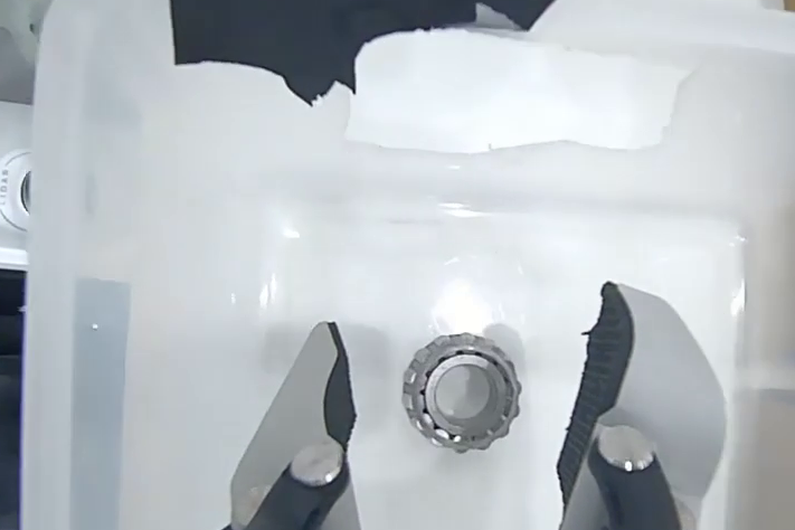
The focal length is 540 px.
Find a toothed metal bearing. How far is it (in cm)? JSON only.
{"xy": [464, 394], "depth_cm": 17.4}
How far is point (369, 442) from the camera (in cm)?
17.9
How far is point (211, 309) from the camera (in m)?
0.17
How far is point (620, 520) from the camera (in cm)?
7.5
